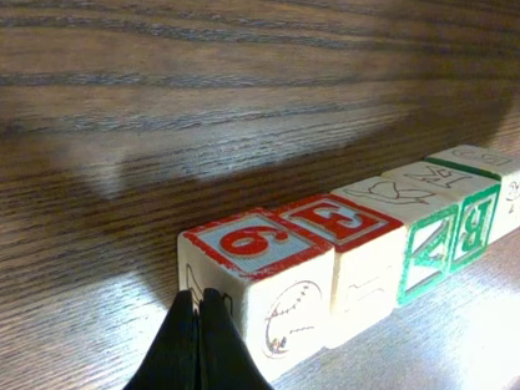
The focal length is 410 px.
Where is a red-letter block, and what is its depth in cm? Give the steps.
Location: (252, 256)
Edges: (212, 222), (320, 335)
Size in the image = sqrt((320 - 212)^2 + (335 - 222)^2) = 156 px
True size: about 4.0 cm
Distance from the camera = focal length * true size / size in the image = 410 * 4.0 / 156 = 10.5 cm
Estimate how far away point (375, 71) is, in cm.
13.9
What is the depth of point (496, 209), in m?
0.150
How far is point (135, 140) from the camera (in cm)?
9.6
